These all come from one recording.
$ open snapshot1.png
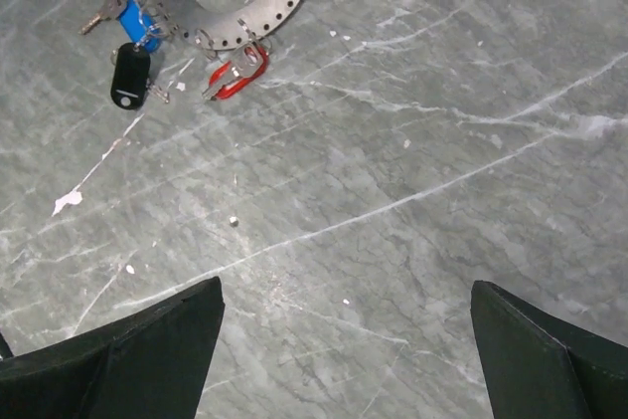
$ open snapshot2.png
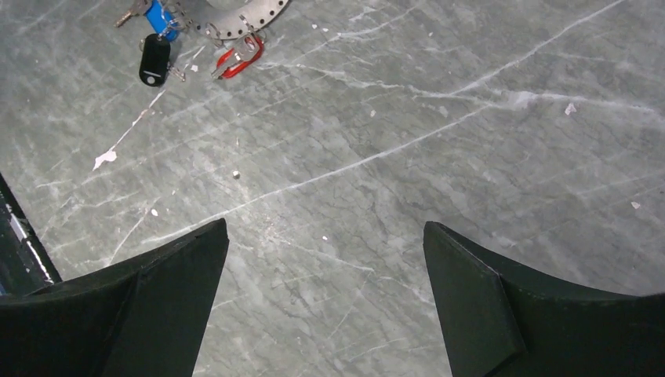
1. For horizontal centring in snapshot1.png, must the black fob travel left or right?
Right
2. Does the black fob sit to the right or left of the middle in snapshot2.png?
Left
